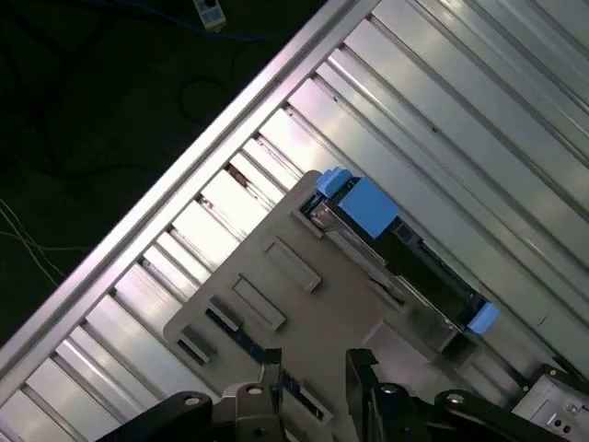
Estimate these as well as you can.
<question>the depth at the blue rail at pixel x=363, y=202? (Unit: millimeters) Answer in JSON.</question>
<answer>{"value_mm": 185}</answer>
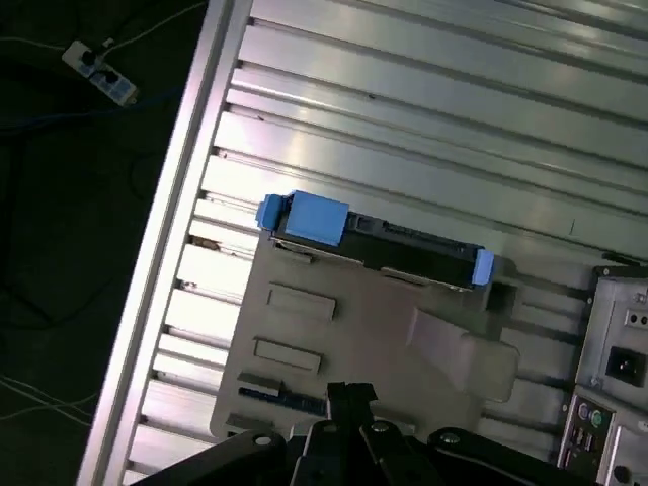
<question>the depth at the disk at pixel x=404, y=249? (Unit: millimeters) Answer in JSON.</question>
<answer>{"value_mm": 191}</answer>
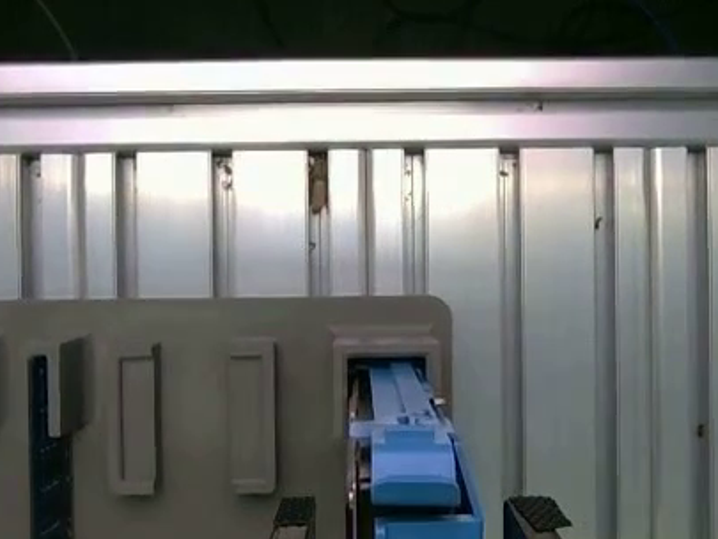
<question>the depth at the point at x=66, y=376? (Unit: millimeters) Answer in JSON.</question>
<answer>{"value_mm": 269}</answer>
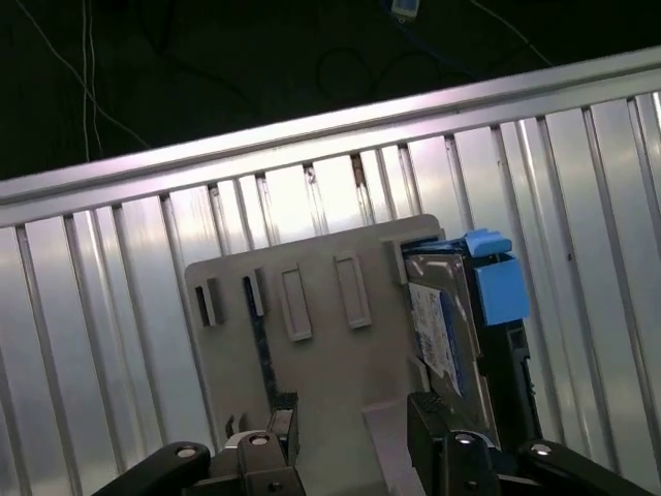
<question>the depth at the point at x=311, y=413? (Unit: millimeters) Answer in JSON.</question>
<answer>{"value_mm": 327}</answer>
